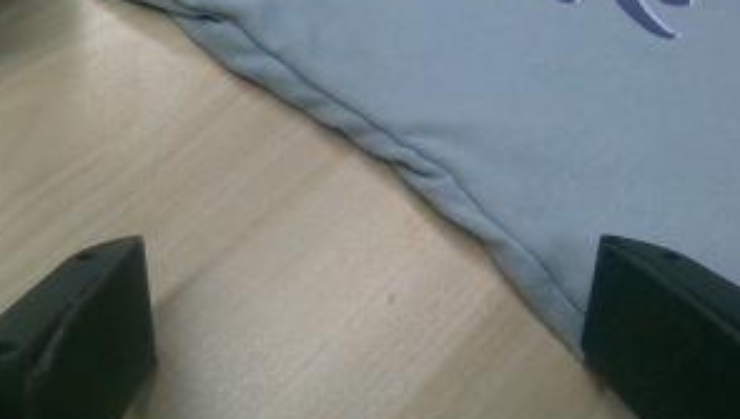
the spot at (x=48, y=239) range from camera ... 10.6 cm
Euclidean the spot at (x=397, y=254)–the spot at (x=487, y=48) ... 6.2 cm
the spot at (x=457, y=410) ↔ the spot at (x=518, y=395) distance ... 1.1 cm
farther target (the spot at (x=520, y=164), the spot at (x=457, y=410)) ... The spot at (x=520, y=164)
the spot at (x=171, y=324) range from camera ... 10.0 cm
